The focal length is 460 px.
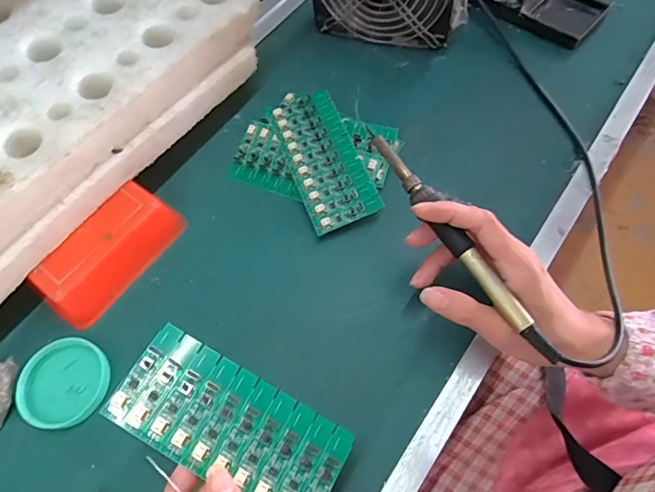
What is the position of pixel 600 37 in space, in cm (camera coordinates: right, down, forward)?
(29.5, -22.5, 49.6)

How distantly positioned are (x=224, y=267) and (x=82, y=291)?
0.372 ft

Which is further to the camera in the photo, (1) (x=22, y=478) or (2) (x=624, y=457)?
(2) (x=624, y=457)

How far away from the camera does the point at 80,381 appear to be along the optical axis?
14.30 inches

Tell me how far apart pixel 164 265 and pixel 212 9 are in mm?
229

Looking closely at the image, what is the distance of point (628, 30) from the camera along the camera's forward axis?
1.636ft

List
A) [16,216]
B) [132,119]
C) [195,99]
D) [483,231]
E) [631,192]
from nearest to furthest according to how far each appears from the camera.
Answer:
[483,231]
[16,216]
[132,119]
[195,99]
[631,192]

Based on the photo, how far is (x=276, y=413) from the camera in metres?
0.28

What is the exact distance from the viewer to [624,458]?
399 millimetres

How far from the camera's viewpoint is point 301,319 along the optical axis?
1.272 feet

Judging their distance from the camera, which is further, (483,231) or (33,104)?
(33,104)

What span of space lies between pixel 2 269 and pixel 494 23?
532 millimetres

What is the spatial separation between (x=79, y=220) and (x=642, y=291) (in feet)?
4.96

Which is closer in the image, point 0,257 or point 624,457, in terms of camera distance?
point 0,257

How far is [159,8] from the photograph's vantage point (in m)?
0.40

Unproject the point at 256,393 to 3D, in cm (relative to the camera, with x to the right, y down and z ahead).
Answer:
(-4.4, 9.2, 28.7)

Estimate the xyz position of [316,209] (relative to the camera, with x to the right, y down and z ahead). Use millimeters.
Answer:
(-10, -32, 407)

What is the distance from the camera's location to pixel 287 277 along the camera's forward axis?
40.3cm

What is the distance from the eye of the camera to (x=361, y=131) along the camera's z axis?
0.45 meters

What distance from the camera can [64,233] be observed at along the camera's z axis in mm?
373

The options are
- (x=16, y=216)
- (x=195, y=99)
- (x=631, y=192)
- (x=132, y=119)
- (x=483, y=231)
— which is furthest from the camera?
(x=631, y=192)

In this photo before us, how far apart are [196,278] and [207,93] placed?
17.3cm

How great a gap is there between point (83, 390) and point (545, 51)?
1.799ft
